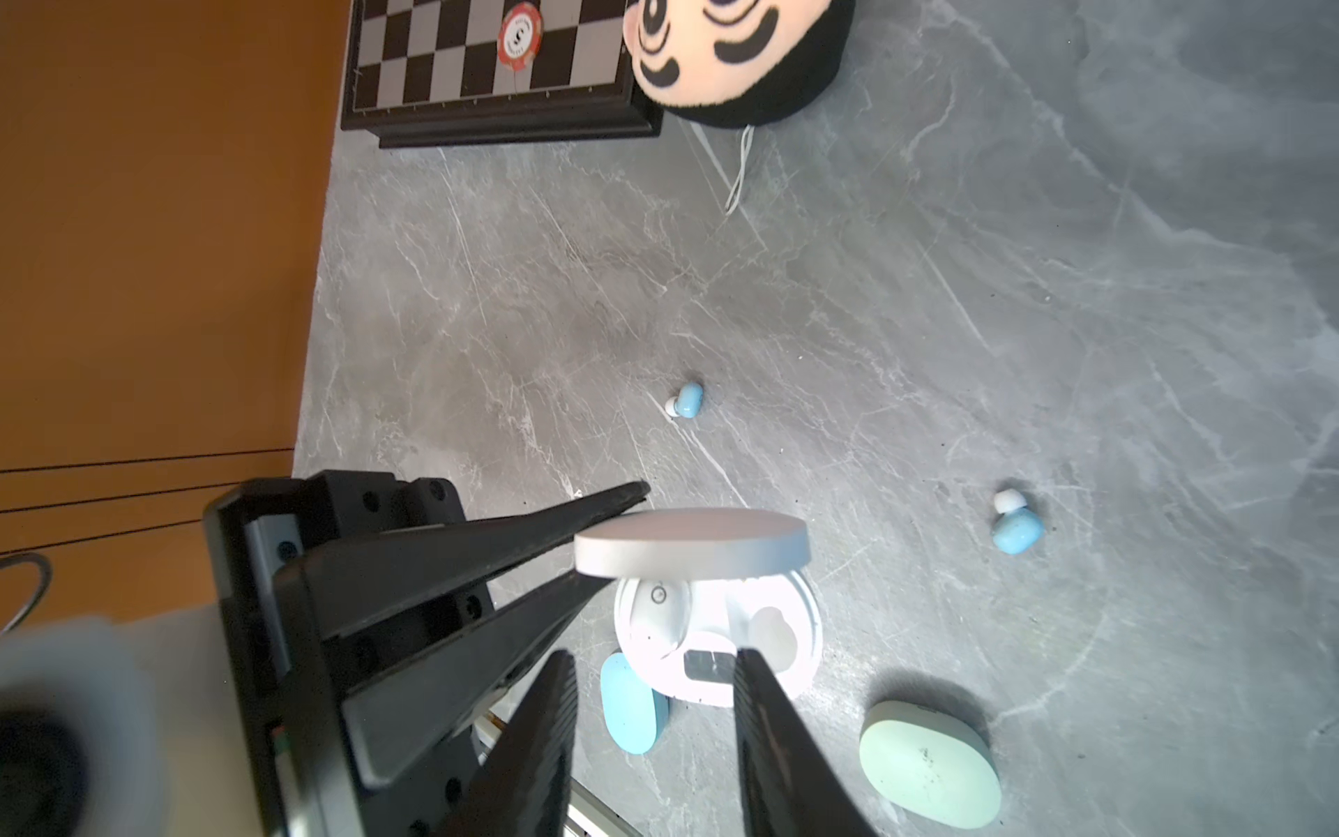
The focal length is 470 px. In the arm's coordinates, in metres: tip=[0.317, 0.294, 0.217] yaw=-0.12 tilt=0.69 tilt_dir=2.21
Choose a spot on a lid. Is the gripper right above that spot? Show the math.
Lid: at (692, 552)
Where the gripper would land: (715, 608)
Offset right in the image ≈ 0.006 m, after correcting for the viewing angle (in raw pixels, the point is left of the landing spot)
Offset up in the image ≈ 0.021 m
Image right, in the arm's axes = (cos(yaw), sin(yaw)) = (cos(-0.12), sin(-0.12)) = (0.993, -0.120)
Image up, in the arm's axes = (-sin(yaw), cos(yaw)) = (0.120, 0.993)
Move = offset right × image right + offset up × image up = 0.006 × (0.993, -0.120) + 0.021 × (0.120, 0.993) = (0.008, 0.020) m
New position = tip + move = (0.317, 0.294) + (0.008, 0.020) = (0.325, 0.314) m
Length of the move = √(0.008² + 0.020²) = 0.022 m
Lined up (within 0.02 m)? 0.022 ≥ 0.02, so no
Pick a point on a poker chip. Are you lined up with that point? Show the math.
Poker chip: at (520, 35)
Where the gripper would land: (715, 608)
Offset right in the image ≈ -0.188 m
Offset up in the image ≈ 0.292 m
Image right, in the arm's axes = (cos(yaw), sin(yaw)) = (cos(-0.12), sin(-0.12)) = (0.993, -0.120)
Image up, in the arm's axes = (-sin(yaw), cos(yaw)) = (0.120, 0.993)
Move = offset right × image right + offset up × image up = -0.188 × (0.993, -0.120) + 0.292 × (0.120, 0.993) = (-0.152, 0.313) m
New position = tip + move = (0.317, 0.294) + (-0.152, 0.313) = (0.165, 0.607) m
Length of the move = √((-0.152)² + 0.313²) = 0.348 m
Lined up (within 0.02 m)? 0.348 ≥ 0.02, so no
